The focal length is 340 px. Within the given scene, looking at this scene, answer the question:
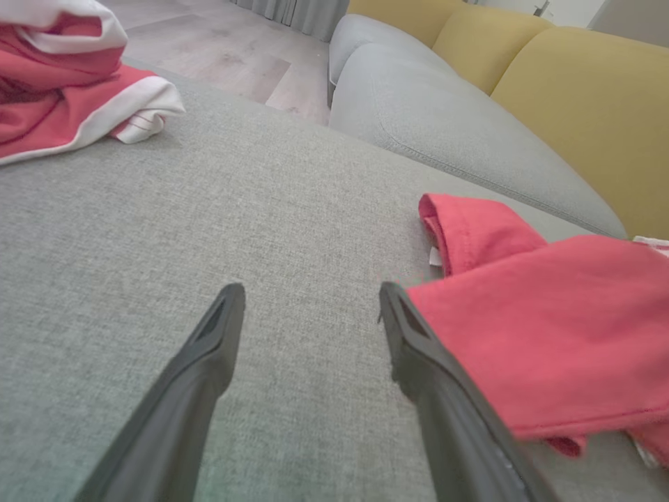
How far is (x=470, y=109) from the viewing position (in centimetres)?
80.7

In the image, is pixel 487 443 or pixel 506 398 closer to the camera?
pixel 487 443

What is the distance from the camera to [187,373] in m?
0.069

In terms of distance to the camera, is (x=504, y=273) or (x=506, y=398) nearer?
(x=506, y=398)

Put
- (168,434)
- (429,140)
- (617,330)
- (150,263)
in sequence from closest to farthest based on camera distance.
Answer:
(168,434) → (150,263) → (617,330) → (429,140)

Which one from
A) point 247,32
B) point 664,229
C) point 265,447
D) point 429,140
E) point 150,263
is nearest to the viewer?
point 265,447

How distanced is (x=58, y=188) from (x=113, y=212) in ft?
0.091

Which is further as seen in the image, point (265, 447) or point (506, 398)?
point (506, 398)

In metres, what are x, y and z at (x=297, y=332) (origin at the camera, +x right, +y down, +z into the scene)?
(-0.015, 0.033, 0.137)

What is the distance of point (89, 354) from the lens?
102 mm

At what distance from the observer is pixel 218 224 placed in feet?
0.542

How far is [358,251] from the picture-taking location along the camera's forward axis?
0.189 metres

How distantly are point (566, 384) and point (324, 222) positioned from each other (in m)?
0.135

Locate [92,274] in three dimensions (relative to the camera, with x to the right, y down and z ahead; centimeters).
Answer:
(-9.1, 0.9, 12.1)

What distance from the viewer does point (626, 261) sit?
18.0 cm

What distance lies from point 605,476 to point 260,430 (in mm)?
149

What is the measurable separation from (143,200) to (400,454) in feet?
0.510

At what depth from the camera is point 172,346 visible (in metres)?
0.114

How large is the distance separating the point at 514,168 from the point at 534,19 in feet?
4.123

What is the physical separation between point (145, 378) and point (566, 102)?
4.254ft

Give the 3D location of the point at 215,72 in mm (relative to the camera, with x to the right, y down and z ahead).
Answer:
(-518, -782, 1481)

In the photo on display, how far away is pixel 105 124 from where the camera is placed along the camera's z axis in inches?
6.94

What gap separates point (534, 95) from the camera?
3.988 feet
